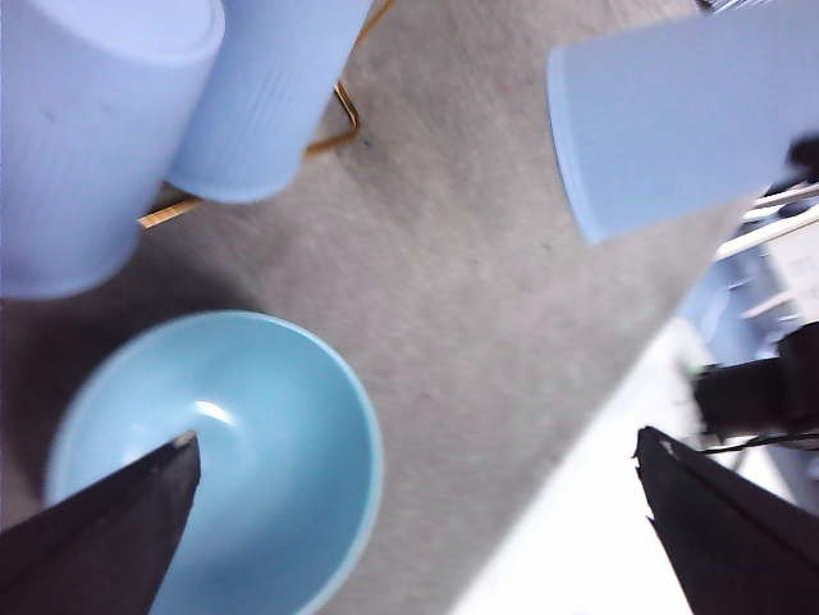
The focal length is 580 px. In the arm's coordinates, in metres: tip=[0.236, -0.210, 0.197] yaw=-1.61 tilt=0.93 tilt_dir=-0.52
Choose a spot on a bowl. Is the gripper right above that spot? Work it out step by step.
Bowl: at (245, 437)
Where the gripper would land: (215, 516)
Error right in the image ~ 0.008 m
Error up in the image ~ 0.034 m
Image right, in the arm's axes = (cos(yaw), sin(yaw)) = (cos(-1.61), sin(-1.61)) = (-0.039, -0.999)
Image up, in the arm's axes = (-sin(yaw), cos(yaw)) = (0.999, -0.039)
Move = error right * image right + error up * image up = 0.008 * (-0.039, -0.999) + 0.034 * (0.999, -0.039) = (0.034, -0.009) m
Goal = tip + move = (0.236, -0.210) + (0.034, -0.009) = (0.270, -0.219) m
Distance to move = sqrt(0.034**2 + (-0.009)**2) = 0.035 m
Lined up (within 0.02 m)? 0.035 >= 0.02, so no
